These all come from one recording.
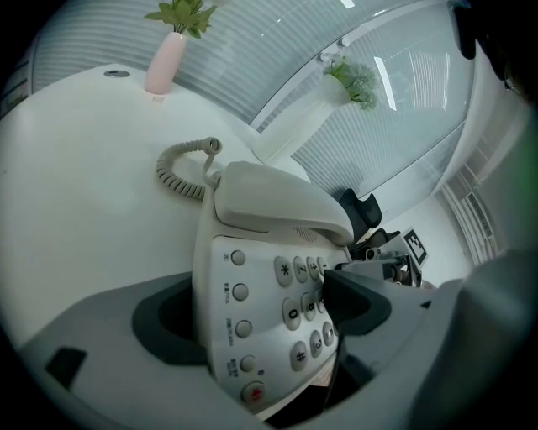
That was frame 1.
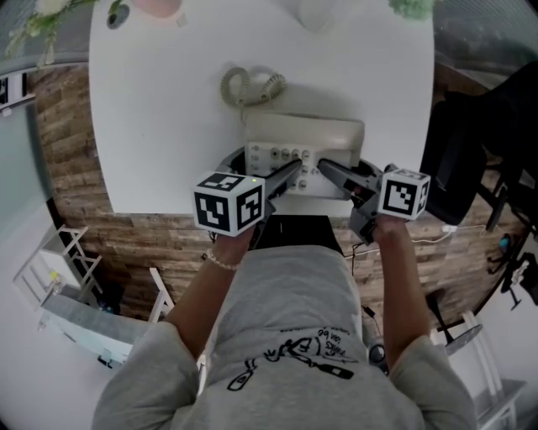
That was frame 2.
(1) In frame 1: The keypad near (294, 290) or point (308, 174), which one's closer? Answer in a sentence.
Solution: Between point (308, 174) and the keypad near (294, 290), the one closer to the camera is the keypad near (294, 290).
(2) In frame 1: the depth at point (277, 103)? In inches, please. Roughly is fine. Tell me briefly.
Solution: Point (277, 103) has a depth from the camera of 13 in.
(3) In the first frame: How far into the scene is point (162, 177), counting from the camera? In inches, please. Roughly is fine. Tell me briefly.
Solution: The z-distance from the camera to point (162, 177) is 4 in.
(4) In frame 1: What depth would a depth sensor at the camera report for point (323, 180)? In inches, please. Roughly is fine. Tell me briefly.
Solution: Along the camera's viewing axis, point (323, 180) is 29 in out.
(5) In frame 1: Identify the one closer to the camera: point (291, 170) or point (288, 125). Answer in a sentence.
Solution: Comparing how far point (291, 170) and point (288, 125) are from the camera, the nearer is point (288, 125).
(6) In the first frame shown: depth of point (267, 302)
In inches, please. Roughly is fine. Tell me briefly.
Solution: The image puts point (267, 302) at a depth of 3 in.
